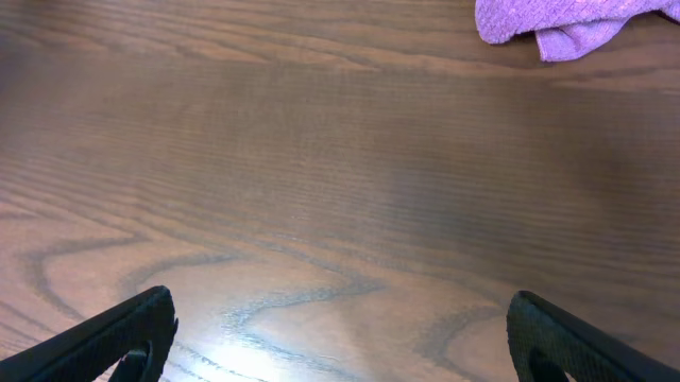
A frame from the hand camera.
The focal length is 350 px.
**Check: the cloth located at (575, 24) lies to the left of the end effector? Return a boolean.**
False

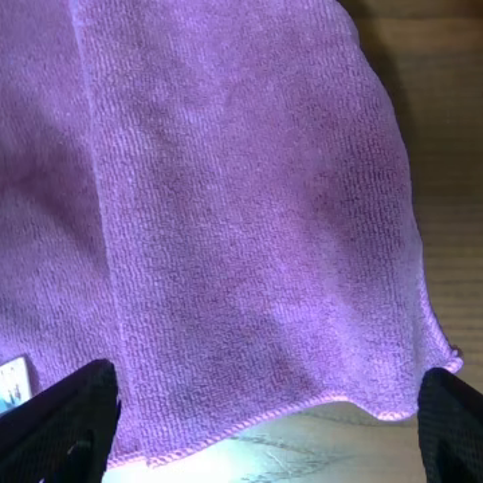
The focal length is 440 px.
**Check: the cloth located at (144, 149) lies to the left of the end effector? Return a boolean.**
True

